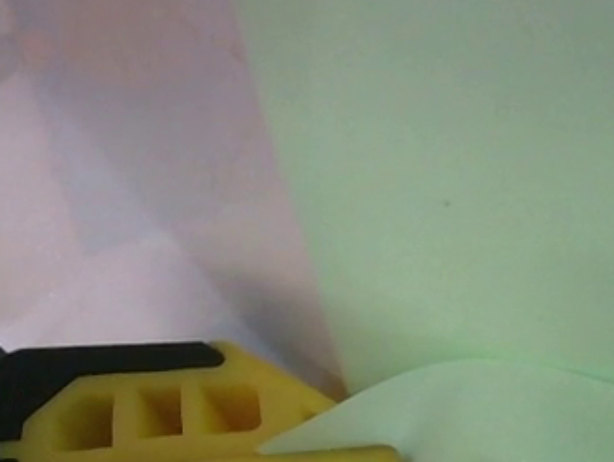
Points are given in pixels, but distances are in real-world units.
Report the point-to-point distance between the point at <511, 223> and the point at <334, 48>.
0.040 metres
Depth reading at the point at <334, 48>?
0.114 metres
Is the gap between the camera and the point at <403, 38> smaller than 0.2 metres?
Yes
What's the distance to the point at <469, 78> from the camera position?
0.093 metres
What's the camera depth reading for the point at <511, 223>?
0.094 metres
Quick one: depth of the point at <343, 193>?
0.124 metres
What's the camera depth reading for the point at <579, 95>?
0.080 metres
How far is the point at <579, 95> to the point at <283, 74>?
0.060 metres
